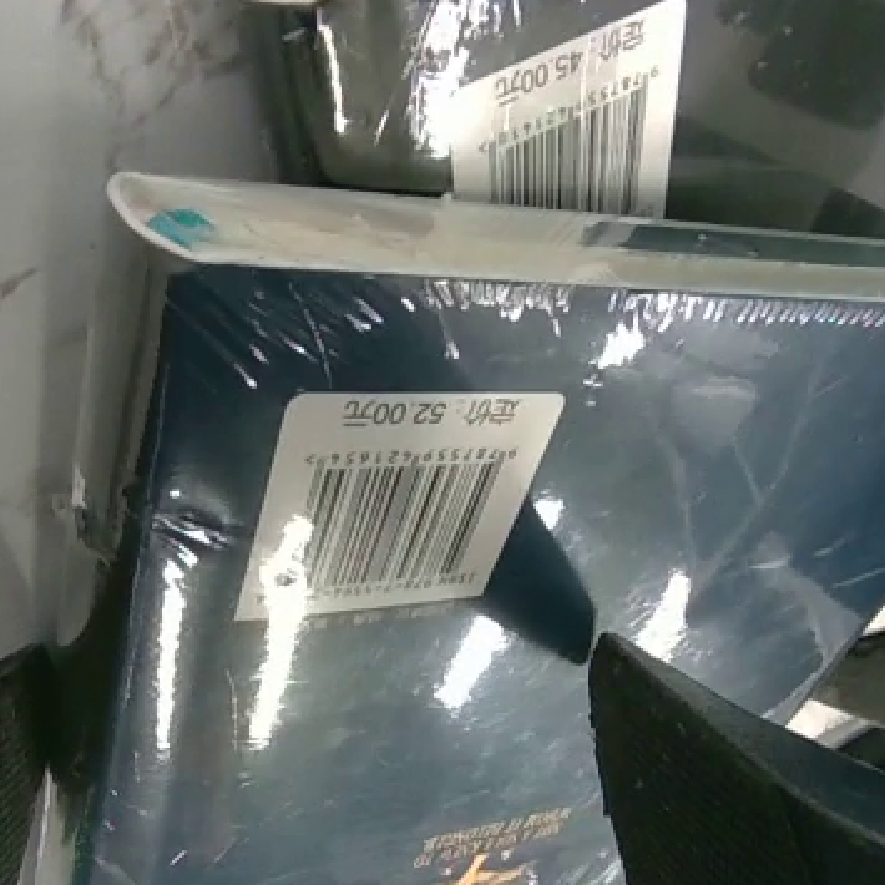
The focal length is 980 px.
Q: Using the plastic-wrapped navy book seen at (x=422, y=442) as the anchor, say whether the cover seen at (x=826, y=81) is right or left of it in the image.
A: Right
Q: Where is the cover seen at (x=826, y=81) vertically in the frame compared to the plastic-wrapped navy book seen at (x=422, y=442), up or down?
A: Up
